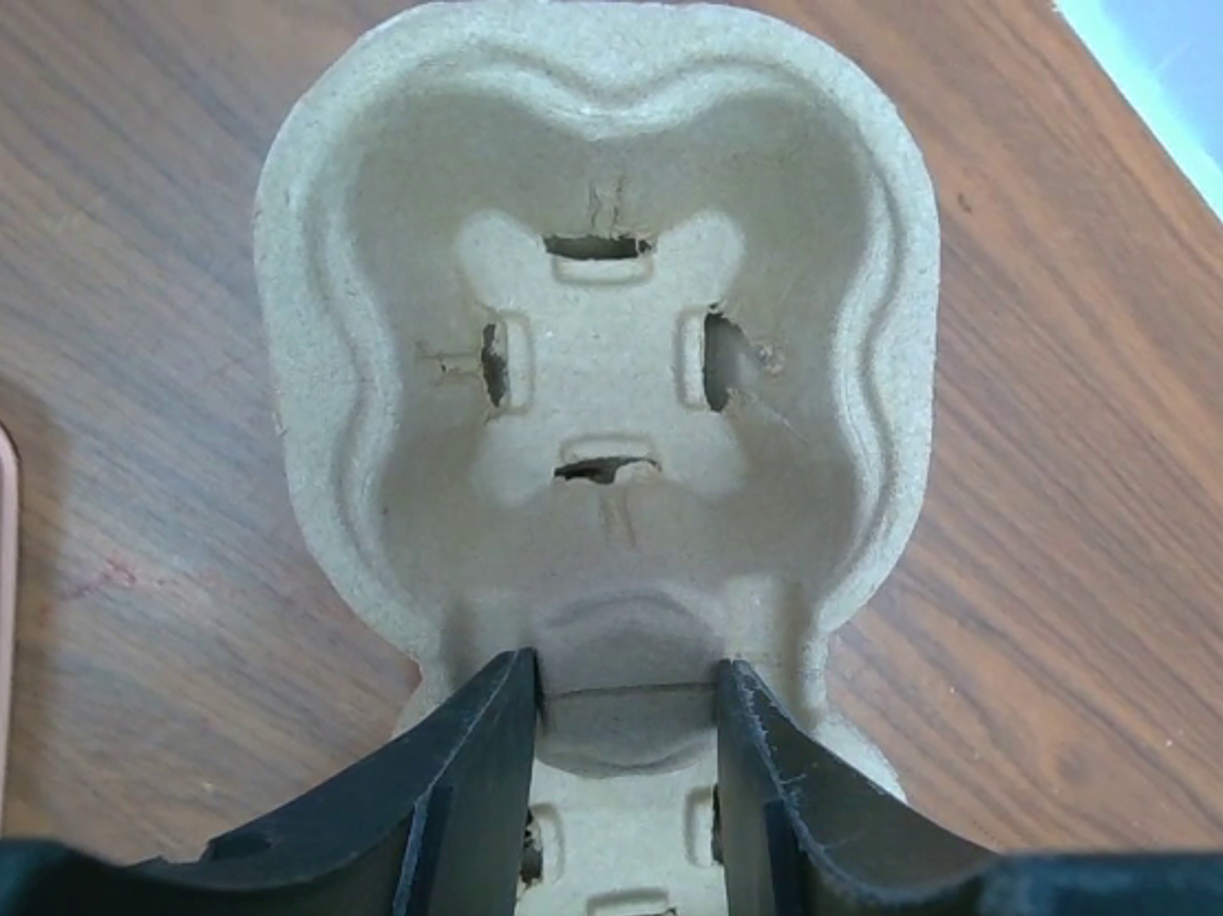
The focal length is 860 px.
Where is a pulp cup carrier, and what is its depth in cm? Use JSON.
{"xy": [597, 354], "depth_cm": 16.8}
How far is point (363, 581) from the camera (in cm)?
13.5
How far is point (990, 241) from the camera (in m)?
0.255
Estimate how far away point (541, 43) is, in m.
0.121
